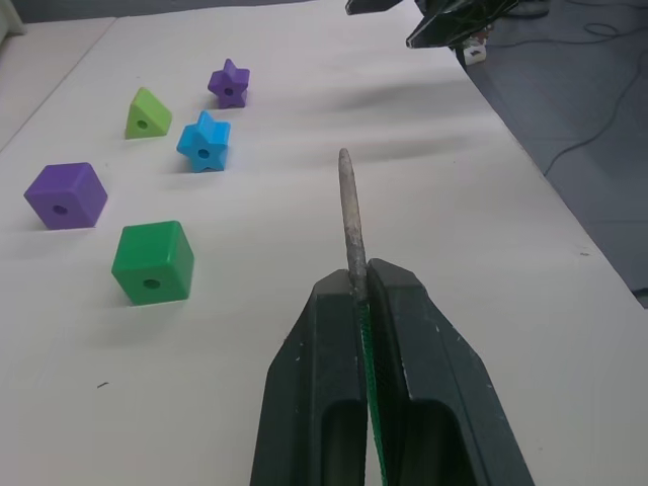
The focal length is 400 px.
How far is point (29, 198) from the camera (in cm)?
22.5
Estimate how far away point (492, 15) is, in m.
0.222
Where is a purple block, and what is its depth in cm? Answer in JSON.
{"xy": [68, 196], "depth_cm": 22.8}
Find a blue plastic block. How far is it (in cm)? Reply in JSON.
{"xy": [204, 141], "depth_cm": 26.2}
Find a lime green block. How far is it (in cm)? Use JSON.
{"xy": [154, 258], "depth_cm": 18.6}
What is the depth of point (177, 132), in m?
0.316
